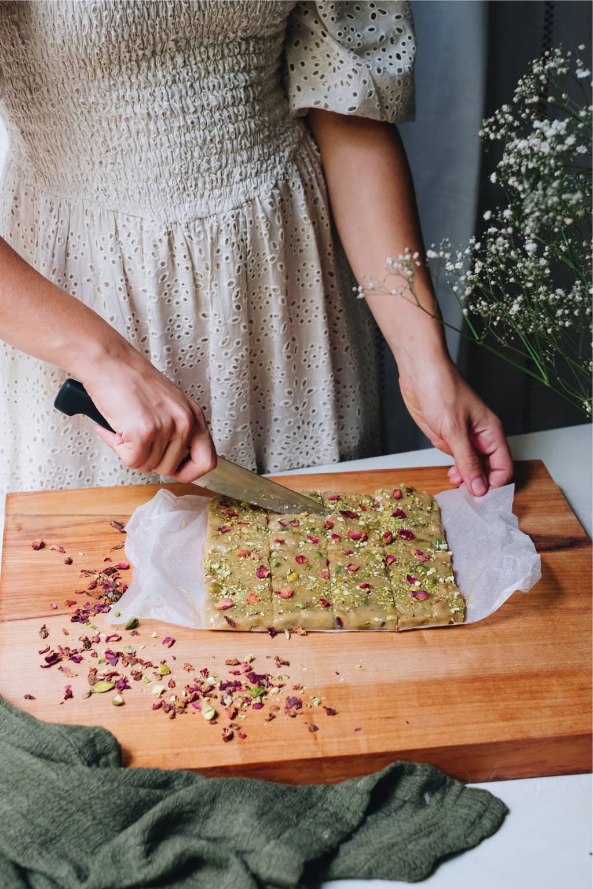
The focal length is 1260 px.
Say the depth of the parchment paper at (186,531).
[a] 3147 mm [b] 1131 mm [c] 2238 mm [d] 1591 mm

b

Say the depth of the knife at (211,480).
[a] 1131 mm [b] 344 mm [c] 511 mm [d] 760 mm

a

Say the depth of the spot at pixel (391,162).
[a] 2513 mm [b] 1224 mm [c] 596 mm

b

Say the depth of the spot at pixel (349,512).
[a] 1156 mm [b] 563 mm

a

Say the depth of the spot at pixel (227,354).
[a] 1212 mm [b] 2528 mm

a

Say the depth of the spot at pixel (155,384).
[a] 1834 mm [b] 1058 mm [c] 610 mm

b

